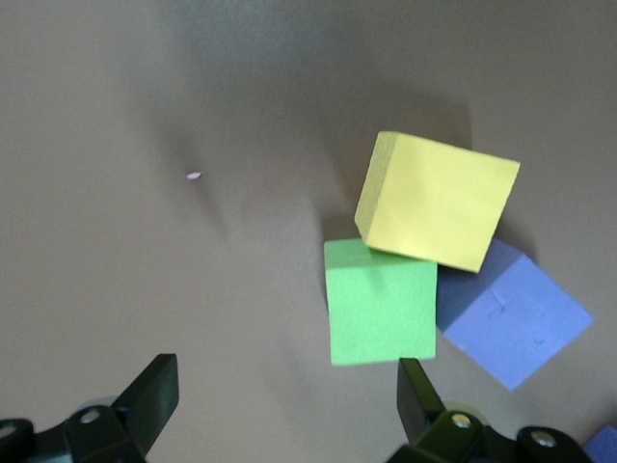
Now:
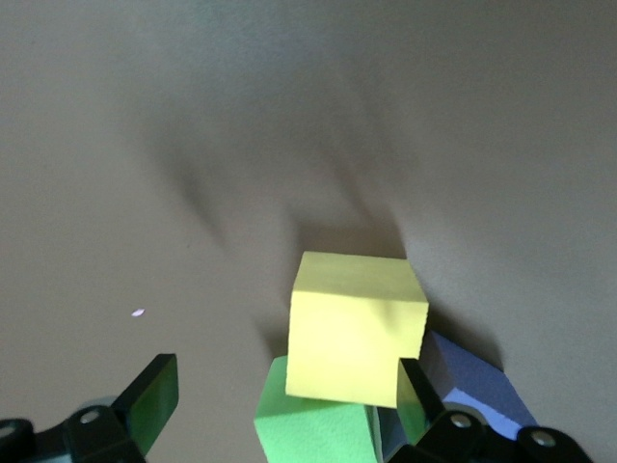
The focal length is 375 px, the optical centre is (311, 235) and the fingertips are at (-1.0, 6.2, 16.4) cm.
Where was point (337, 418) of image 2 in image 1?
[408, 275]
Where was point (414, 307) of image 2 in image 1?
[505, 167]
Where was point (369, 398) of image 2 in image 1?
[444, 256]
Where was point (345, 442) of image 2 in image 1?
[410, 302]
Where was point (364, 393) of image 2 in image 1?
[441, 250]
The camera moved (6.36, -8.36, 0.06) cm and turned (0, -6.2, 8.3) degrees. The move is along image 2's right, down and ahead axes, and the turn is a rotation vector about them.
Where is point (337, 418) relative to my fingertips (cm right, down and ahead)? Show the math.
Same point in image 1: (408, 275)
Lens distortion: small
Without the rotation = (408, 275) rotated by (0, 6.2, -8.3) degrees = (458, 258)
Parallax in y = 258 - 418 = -160 px
Pixels from centre = 258 - 235 = 23 px
Depth = (focal length * move down - pixels from centre * move ahead) / parallax = (375 * (-8.36) - 23 * 0.06) / (-160) = (-3135 - 1.38) / (-160) = -3136.38 / (-160) = 19.6 cm
Right of the camera = (x - centre x) * depth / focal length = (337 - 311) * 19.6 / 375 = 1.4 cm
Down from the camera = (y - centre y) * depth / focal length = (418 - 235) * 19.6 / 375 = 9.6 cm
Offset = (right, down, depth) - fingertips = (1.4, 9.6, 19.6) - (-1.0, 6.2, 16.4) = (2.4, 3.4, 3.2) cm
Between the fingers? no
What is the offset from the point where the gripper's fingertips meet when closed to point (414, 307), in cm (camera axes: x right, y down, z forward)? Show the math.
Same point in image 1: (505, 167)
Lens distortion: small
Without the rotation = (505, 167) rotated by (0, 6.2, -8.3) degrees = (547, 131)
Parallax in y = 131 - 307 = -176 px
Pixels from centre = 131 - 235 = -104 px
Depth = (focal length * move down - pixels from centre * move ahead) / parallax = (375 * (-8.36) - (-104) * 0.06) / (-176) = (-3135 - (-6.24)) / (-176) = -3128.76 / (-176) = 17.8 cm
Right of the camera = (x - centre x) * depth / focal length = (414 - 311) * 17.8 / 375 = 4.9 cm
Down from the camera = (y - centre y) * depth / focal length = (307 - 235) * 17.8 / 375 = 3.4 cm
Offset = (right, down, depth) - fingertips = (4.9, 3.4, 17.8) - (-1.0, 6.2, 16.4) = (5.9, -2.8, 1.4) cm
Between the fingers? no
